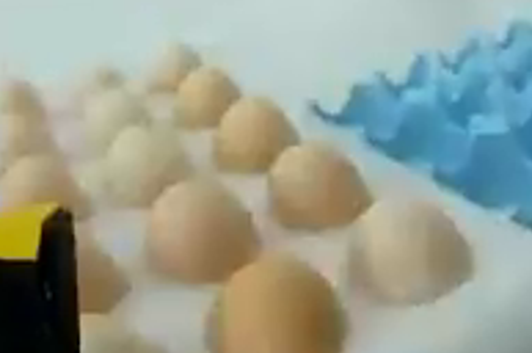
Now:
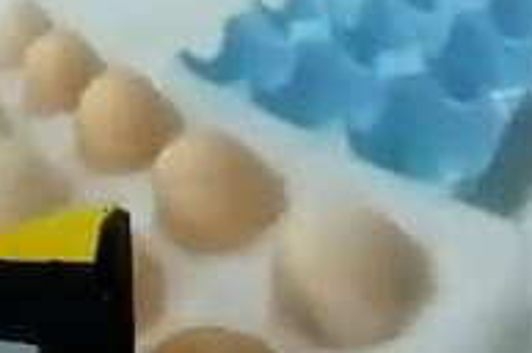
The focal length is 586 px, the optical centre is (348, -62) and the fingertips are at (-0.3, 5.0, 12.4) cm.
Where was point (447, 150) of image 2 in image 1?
[515, 196]
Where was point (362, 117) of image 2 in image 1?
[451, 165]
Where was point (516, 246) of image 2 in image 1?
out of view
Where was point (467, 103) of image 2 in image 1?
out of view
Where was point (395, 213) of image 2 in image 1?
[456, 223]
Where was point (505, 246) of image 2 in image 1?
out of view
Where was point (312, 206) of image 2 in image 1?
[392, 210]
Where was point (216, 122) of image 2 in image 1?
[329, 149]
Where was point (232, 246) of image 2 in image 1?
[325, 228]
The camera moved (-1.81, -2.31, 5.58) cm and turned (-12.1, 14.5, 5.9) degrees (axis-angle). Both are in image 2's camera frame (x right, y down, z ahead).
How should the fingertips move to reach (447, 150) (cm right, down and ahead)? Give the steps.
In image 1: (515, 196)
Lens distortion: too large to triangulate
Depth ≈ 19.5 cm
Right of the camera ≈ 3.5 cm
Down from the camera ≈ 7.5 cm
From the fingertips = (right, down, depth) - fingertips = (3.5, 7.5, 19.5) - (-0.3, 5.0, 12.4) = (3.8, 2.5, 7.1) cm
Between the fingers? no
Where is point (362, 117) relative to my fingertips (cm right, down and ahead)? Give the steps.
In image 1: (451, 165)
Lens distortion: too large to triangulate
Depth ≈ 21.5 cm
Right of the camera ≈ 0.5 cm
Down from the camera ≈ 6.8 cm
From the fingertips = (right, down, depth) - fingertips = (0.5, 6.8, 21.5) - (-0.3, 5.0, 12.4) = (0.8, 1.8, 9.1) cm
Between the fingers? no
